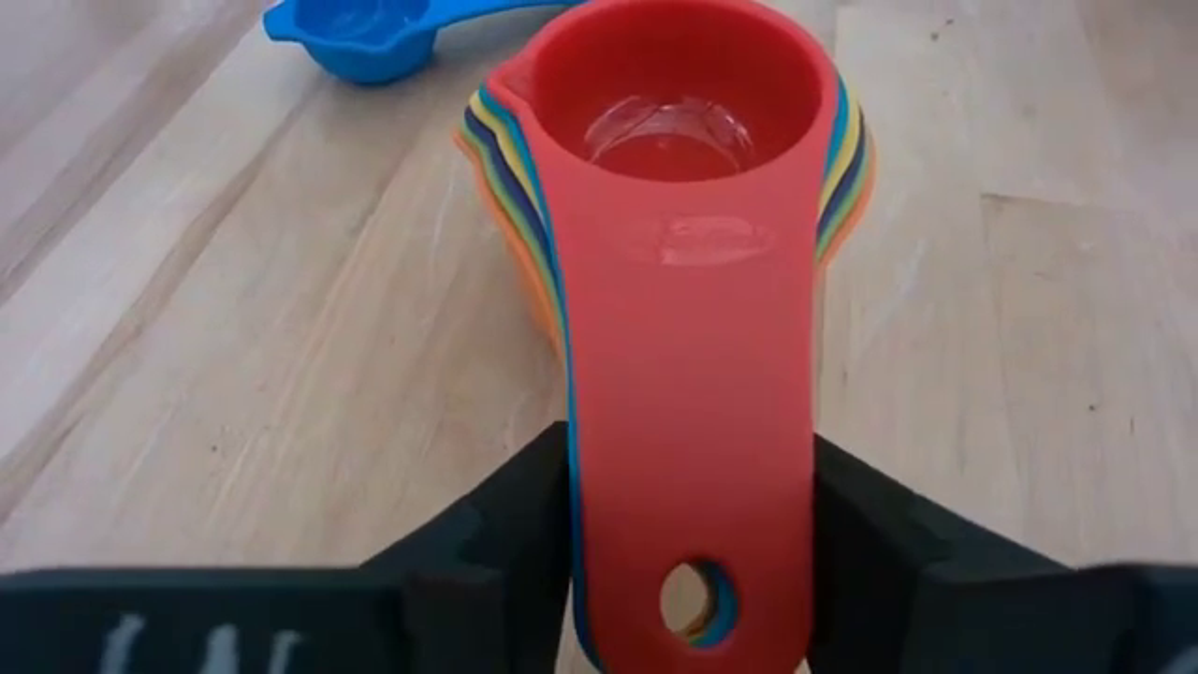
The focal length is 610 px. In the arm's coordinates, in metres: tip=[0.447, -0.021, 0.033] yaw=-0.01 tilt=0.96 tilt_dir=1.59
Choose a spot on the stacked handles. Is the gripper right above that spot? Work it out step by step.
Stacked handles: pixel (693, 543)
Going straight down, the gripper lands at: (659, 445)
Error right in the picture: about 0.002 m
Error up in the picture: about -0.024 m
Picture right, in the arm's axes = (cos(yaw), sin(yaw)) = (cos(-0.01), sin(-0.01)) = (1.000, -0.010)
Picture up, in the arm's axes = (-sin(yaw), cos(yaw)) = (0.010, 1.000)
Move = error right * picture right + error up * picture up = 0.002 * (1.000, -0.010) + (-0.024) * (0.010, 1.000) = (0.002, -0.024) m
Target = tip + move = (0.447, -0.021) + (0.002, -0.024) = (0.449, -0.045) m
Distance to move = sqrt(0.002^2 + (-0.024)^2) = 0.024 m
Lined up (within 0.02 m)? 0.024 >= 0.02, so no
